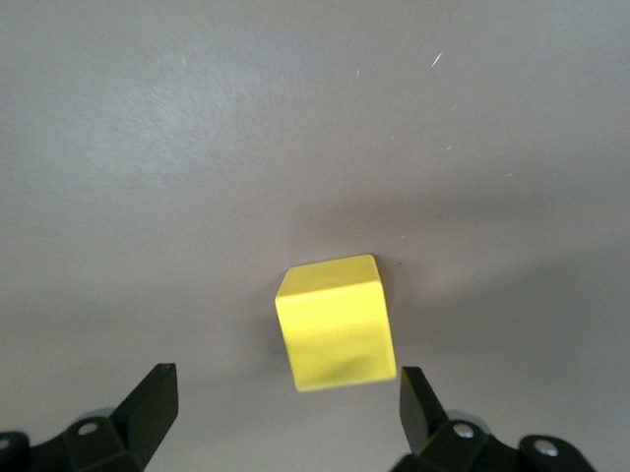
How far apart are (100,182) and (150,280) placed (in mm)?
63

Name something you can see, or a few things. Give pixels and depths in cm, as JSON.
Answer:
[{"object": "cube", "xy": [336, 324], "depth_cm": 17.3}]

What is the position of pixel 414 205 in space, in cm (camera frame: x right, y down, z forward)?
(5.3, -1.8, 20.7)

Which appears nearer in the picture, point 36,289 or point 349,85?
point 349,85

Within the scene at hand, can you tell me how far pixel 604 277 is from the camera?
20.8 cm

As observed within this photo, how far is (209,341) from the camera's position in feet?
0.765

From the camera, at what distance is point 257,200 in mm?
212

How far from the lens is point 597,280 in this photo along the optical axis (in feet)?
0.685

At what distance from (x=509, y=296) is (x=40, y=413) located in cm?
30.9

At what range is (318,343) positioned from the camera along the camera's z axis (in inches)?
6.90

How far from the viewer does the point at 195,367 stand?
238mm

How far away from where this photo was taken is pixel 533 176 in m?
0.199

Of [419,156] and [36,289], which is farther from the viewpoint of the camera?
[36,289]

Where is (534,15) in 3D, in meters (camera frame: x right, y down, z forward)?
(0.105, -0.108, 0.183)

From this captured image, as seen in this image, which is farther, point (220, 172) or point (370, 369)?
point (220, 172)

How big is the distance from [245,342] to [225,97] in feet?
0.465

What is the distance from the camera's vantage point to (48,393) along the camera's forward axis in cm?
25.0

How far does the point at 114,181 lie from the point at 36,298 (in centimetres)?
9.4
